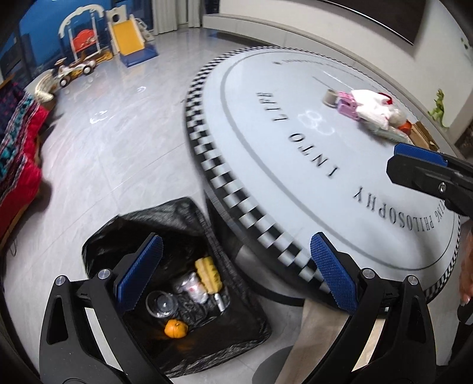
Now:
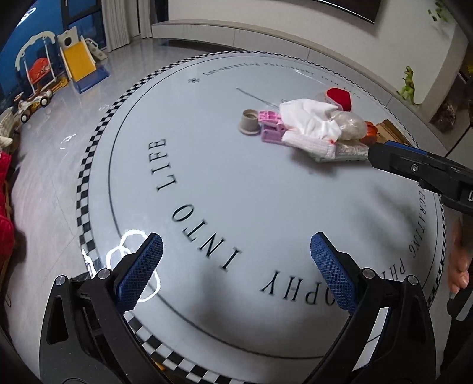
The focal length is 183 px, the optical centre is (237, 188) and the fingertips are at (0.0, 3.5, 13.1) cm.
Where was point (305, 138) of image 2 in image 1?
[371, 112]
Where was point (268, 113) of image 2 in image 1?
[345, 94]
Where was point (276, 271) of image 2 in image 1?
[360, 186]
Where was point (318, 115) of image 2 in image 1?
[377, 102]
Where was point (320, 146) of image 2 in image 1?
[379, 119]
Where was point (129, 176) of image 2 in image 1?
[245, 108]
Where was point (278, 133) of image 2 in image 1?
[350, 108]
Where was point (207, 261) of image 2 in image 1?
[317, 169]
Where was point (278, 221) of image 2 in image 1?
[358, 158]
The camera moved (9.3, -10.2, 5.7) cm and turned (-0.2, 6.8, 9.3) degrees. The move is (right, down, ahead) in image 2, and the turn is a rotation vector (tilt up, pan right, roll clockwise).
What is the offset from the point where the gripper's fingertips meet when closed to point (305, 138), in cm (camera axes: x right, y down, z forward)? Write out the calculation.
In image 1: (371, 112)
Lens distortion: too large to triangulate
Depth by eye ≈ 18.9 cm
Right of the camera ≈ 7.6 cm
Down from the camera ≈ -5.6 cm
From the fingertips = (right, down, depth) - fingertips = (7.6, -5.6, 18.9) - (0.0, 3.5, 13.1) = (7.6, -9.1, 5.8) cm
Would closing now pinch that exact spot? no
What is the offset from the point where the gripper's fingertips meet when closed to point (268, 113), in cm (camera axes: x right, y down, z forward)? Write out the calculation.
In image 1: (345, 94)
Lens distortion: too large to triangulate
Depth by eye ≈ 22.3 cm
Right of the camera ≈ 4.0 cm
Down from the camera ≈ -9.8 cm
From the fingertips = (right, down, depth) - fingertips = (4.0, -9.8, 22.3) - (0.0, 3.5, 13.1) = (4.0, -13.3, 9.2) cm
Would closing now pinch that exact spot? no
